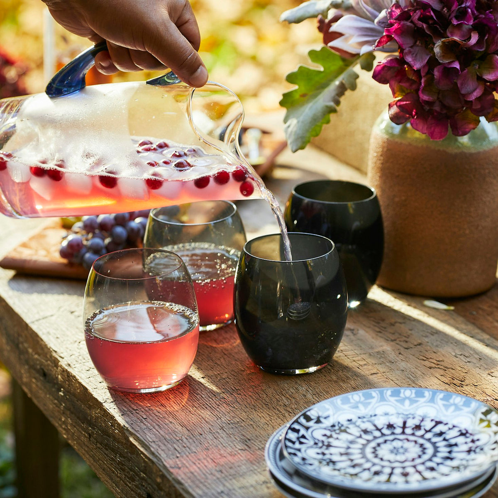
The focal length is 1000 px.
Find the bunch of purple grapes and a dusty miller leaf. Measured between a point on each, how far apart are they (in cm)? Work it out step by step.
Bunch of purple grapes: at (102, 235), depth ~ 106.6 cm
Dusty miller leaf: at (316, 94), depth ~ 96.9 cm
Offset in the image plane ~ 25.8 cm
Depth offset = 106.6 - 96.9 = 9.7 cm
Distance = sqrt(offset in the image plane**2 + depth offset**2) = sqrt(25.8**2 + 9.7**2) = 27.6 cm
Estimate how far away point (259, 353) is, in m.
0.827
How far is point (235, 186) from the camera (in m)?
0.847
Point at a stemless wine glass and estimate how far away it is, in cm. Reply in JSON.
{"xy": [141, 319], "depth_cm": 81.0}
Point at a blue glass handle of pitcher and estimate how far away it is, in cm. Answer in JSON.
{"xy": [79, 72], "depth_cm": 85.9}
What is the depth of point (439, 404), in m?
0.753
